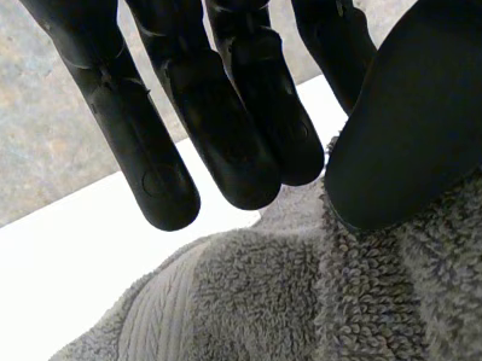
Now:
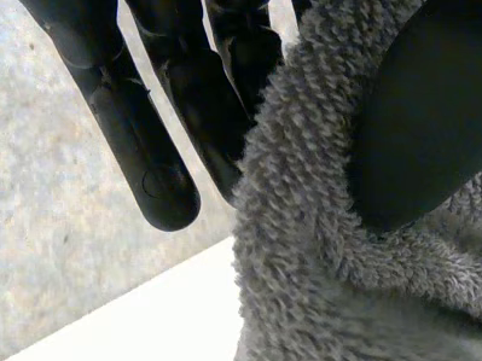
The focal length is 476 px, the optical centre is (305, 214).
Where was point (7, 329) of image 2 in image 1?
[50, 176]
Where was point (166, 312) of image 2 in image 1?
[192, 165]
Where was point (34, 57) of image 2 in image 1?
out of view
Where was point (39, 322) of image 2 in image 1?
[77, 173]
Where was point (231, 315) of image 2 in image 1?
hidden
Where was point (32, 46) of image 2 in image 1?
out of view
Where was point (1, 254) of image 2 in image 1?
[42, 107]
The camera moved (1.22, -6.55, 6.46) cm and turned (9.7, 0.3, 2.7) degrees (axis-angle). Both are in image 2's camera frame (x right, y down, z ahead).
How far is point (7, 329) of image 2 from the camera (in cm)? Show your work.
In image 1: (50, 176)
Lens distortion: small
With the camera's turn undone = (50, 176) rotated by (-9.7, -0.3, -2.7) degrees = (46, 269)
Parallax in y = 269 − 329 = -60 px
Pixels from centre = 269 − 214 = 55 px
Depth = (focal length × move down − pixels from centre × move ahead) ÷ parallax = (476 × (-6.55) − 55 × 6.46) ÷ (-60) = (-3117.8 − 355.3) ÷ (-60) = -3473.1 ÷ (-60) = 57.9 cm
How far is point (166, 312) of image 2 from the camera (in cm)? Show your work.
In image 1: (192, 165)
Lens distortion: small
With the camera's turn undone = (192, 165) rotated by (-9.7, -0.3, -2.7) degrees = (189, 251)
Parallax in y = 251 − 312 = -61 px
Pixels from centre = 251 − 214 = 37 px
Depth = (focal length × move down − pixels from centre × move ahead) ÷ parallax = (476 × (-6.55) − 37 × 6.46) ÷ (-61) = (-3117.8 − 239.02) ÷ (-61) = -3356.82 ÷ (-61) = 55.0 cm
